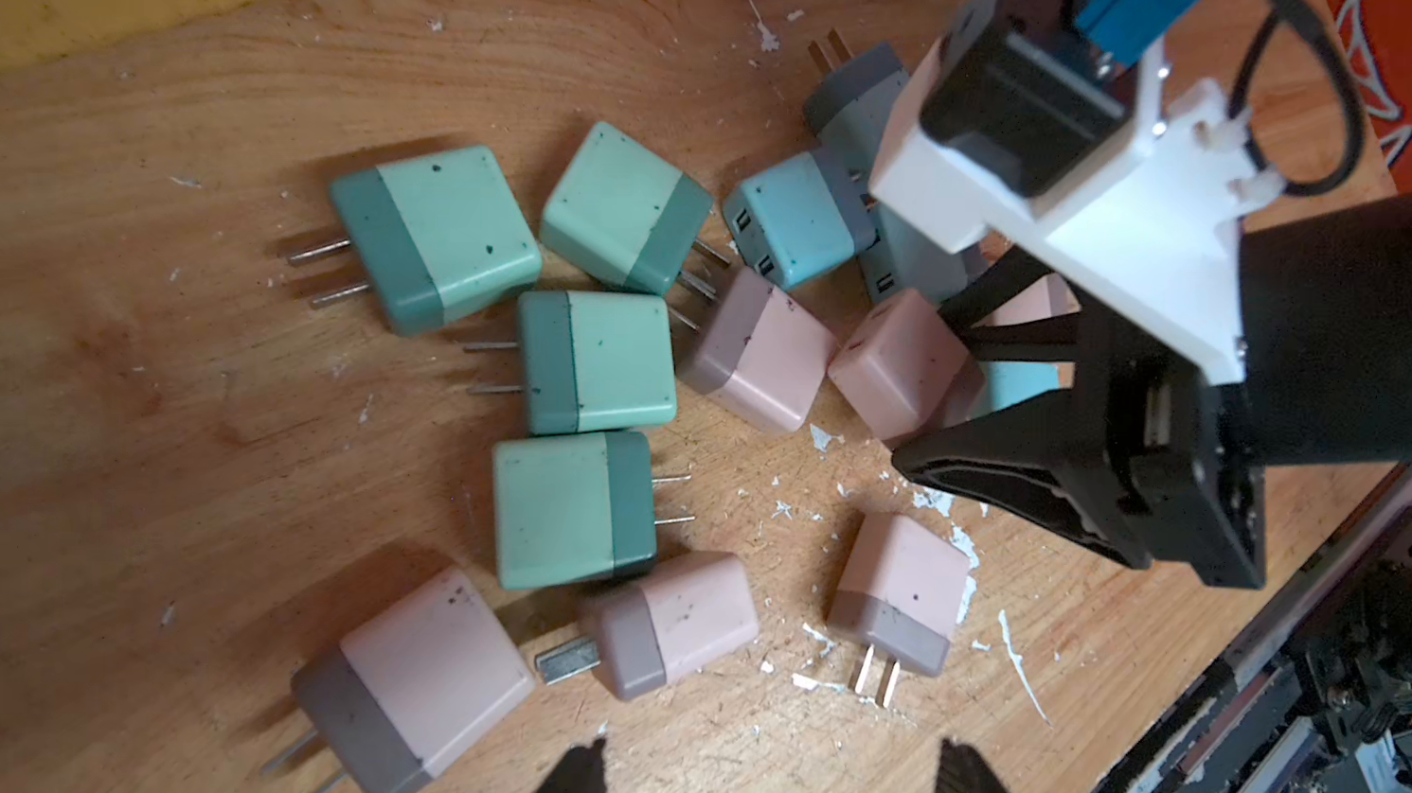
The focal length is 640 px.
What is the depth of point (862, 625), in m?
0.23
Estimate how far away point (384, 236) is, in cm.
17.6
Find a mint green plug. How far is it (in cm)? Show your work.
Pixel: (434, 221)
Edge pixels: (364, 265), (512, 196)
Size in the image = √((512 - 364)² + (265 - 196)²) = 163 px
Actual size ≈ 4.4 cm
Distance from the camera = focal length × actual size / size in the image = 640 × 4.4 / 163 = 17.3 cm
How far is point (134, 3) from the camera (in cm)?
16.3
